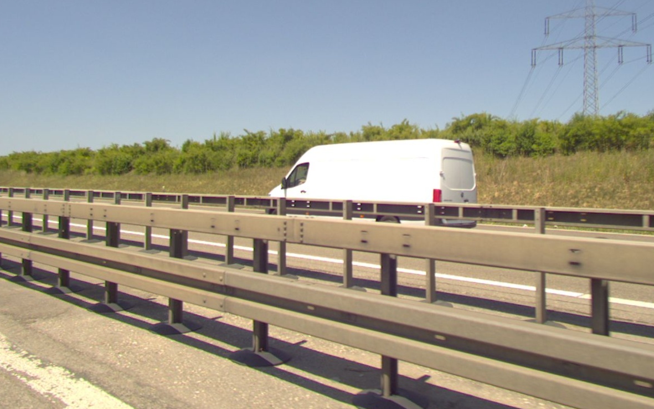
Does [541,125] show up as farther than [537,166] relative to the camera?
Yes

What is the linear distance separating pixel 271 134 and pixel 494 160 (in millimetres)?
41294

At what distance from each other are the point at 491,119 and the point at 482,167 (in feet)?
84.1

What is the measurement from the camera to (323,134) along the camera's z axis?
4668 centimetres

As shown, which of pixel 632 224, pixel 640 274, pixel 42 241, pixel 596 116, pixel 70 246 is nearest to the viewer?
pixel 640 274

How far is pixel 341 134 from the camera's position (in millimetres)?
46320

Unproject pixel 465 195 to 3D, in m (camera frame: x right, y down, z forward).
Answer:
(3.18, -0.20, 12.59)

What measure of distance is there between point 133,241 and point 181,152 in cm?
5290

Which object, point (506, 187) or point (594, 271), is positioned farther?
point (506, 187)

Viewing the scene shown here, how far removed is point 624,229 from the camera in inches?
199

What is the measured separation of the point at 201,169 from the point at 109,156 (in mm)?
21664

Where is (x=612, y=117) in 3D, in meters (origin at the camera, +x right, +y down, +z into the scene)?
(15.51, -4.59, 29.14)

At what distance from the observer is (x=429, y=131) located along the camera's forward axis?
38.1 m

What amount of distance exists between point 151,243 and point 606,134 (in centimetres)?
2612

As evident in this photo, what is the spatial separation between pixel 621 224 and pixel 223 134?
54.1 meters

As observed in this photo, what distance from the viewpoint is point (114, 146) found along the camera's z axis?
2864 inches

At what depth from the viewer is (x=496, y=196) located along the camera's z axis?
12053mm

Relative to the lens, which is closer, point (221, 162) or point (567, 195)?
point (567, 195)

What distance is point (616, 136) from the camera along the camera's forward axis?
2908 cm

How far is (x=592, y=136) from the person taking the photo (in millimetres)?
30115

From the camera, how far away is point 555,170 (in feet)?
38.4

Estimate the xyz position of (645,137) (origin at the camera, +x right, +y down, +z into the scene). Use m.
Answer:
(16.87, -3.46, 28.33)

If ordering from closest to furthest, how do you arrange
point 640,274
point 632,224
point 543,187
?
point 640,274, point 632,224, point 543,187
